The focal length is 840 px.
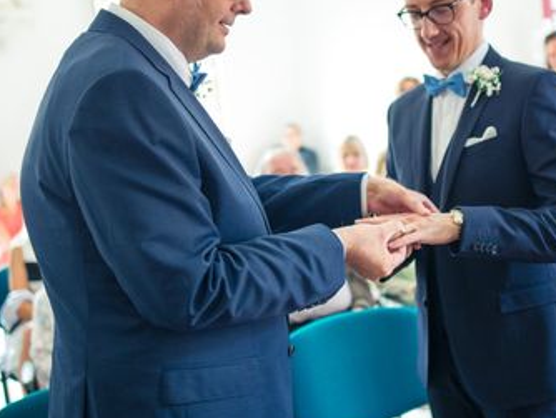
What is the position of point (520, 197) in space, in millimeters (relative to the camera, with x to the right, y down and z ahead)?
(553, -27, 1885)

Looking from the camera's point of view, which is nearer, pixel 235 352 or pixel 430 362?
pixel 235 352

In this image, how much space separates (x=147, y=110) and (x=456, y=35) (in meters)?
0.97

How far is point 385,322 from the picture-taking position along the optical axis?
276cm

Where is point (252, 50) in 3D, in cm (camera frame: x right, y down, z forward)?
(-30, -189, 1011)

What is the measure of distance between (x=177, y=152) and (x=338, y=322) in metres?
1.54

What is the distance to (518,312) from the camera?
1852 millimetres

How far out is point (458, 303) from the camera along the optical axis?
1.91 meters

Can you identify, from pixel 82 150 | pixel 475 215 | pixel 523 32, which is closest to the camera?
pixel 82 150

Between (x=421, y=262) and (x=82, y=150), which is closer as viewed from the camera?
(x=82, y=150)

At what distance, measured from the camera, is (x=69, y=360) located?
1.40 m

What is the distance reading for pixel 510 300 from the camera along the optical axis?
185cm

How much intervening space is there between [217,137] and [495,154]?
0.74 metres

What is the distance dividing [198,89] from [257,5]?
28.7ft

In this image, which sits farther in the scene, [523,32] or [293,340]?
[523,32]

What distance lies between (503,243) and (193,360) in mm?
741

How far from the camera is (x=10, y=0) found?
8798 millimetres

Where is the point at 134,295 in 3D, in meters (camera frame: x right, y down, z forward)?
(-0.21, 0.13, 1.26)

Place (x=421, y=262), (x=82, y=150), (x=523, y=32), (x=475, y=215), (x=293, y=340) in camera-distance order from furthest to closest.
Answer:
(x=523, y=32) > (x=293, y=340) > (x=421, y=262) > (x=475, y=215) > (x=82, y=150)

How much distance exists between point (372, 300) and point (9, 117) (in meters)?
5.99

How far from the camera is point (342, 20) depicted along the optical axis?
8978 millimetres

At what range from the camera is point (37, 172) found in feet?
4.54

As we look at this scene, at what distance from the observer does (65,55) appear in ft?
4.68
